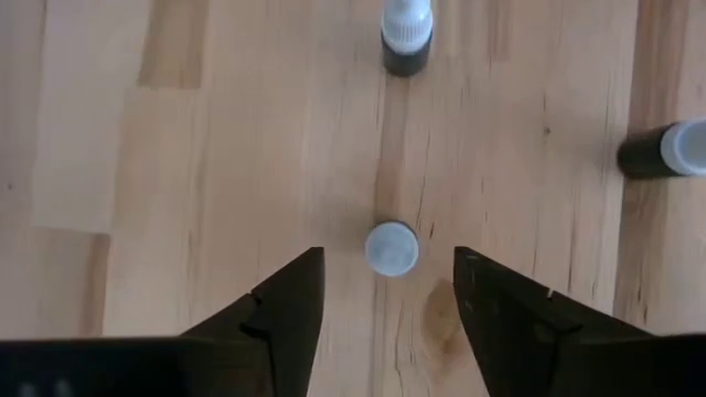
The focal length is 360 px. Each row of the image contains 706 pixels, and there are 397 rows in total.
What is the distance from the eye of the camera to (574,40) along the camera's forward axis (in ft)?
0.468

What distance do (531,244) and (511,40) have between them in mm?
84

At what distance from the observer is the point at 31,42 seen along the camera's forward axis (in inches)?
6.71

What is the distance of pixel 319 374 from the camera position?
15.1 centimetres

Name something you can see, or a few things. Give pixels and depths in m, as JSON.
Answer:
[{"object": "small upright food coloring bottle", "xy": [393, 247], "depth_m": 0.112}]

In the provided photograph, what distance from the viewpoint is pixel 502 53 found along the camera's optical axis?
0.478 ft

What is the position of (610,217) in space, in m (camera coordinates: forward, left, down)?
(0.140, -0.101, 0.007)

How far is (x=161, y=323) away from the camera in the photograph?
160 mm

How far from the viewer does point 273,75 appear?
157mm

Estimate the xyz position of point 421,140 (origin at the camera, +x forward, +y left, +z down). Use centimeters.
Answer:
(14.9, -2.8, -2.5)

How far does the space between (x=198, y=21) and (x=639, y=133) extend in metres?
0.191

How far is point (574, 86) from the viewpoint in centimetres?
14.2

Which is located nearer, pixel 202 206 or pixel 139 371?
pixel 139 371

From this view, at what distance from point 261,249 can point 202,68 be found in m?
0.086

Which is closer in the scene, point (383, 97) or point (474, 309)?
point (474, 309)

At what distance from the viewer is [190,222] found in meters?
0.160

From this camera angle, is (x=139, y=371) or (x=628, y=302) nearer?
(x=139, y=371)

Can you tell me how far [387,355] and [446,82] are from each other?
0.117 meters
